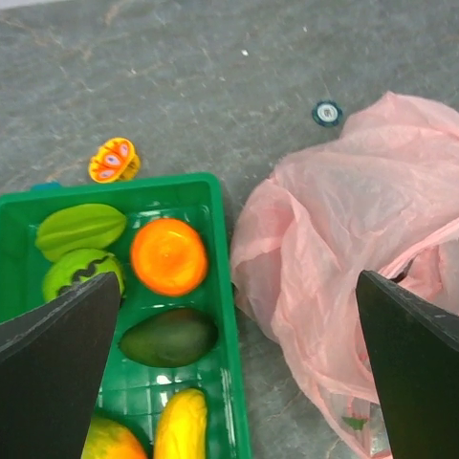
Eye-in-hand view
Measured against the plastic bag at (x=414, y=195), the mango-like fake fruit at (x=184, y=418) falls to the left in the image.
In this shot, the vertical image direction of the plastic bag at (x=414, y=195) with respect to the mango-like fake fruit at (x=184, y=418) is up.
